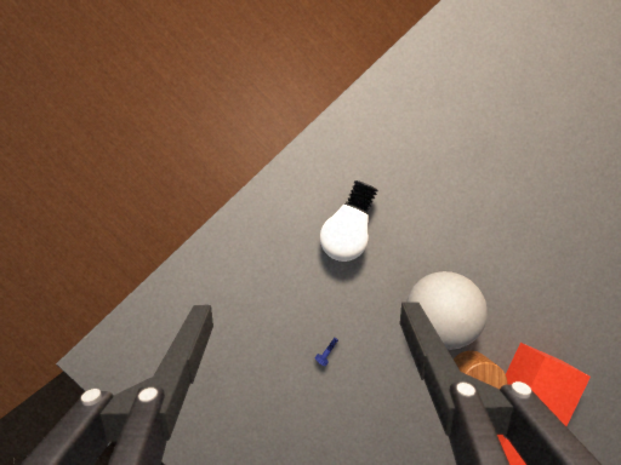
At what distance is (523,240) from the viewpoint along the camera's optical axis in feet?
1.410

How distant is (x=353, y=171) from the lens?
41.3cm

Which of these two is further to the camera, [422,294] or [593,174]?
[593,174]

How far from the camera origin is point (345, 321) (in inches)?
16.65

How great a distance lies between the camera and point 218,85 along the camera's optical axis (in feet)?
3.308

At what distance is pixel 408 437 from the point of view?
0.437 meters

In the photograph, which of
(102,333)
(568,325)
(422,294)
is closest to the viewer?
(422,294)

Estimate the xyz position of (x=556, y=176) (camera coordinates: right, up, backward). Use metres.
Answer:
(0.260, 0.060, -0.427)

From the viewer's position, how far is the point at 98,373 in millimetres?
410

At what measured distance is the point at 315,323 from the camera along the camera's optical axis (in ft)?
1.381

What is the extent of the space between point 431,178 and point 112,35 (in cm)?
93.3

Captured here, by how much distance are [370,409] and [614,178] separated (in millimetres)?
360

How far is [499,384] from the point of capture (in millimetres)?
403

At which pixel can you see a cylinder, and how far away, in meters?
(480,368), 0.401 meters

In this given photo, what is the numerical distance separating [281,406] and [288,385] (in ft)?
0.076

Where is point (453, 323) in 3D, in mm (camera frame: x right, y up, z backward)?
(125, -81, -354)

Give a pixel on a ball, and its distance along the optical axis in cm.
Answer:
[451,306], 35.5 cm

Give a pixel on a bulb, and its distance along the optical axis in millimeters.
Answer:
(348, 225), 373 millimeters

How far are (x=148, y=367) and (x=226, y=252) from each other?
14.3 centimetres

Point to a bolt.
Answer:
(326,352)

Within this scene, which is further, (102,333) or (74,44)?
(74,44)
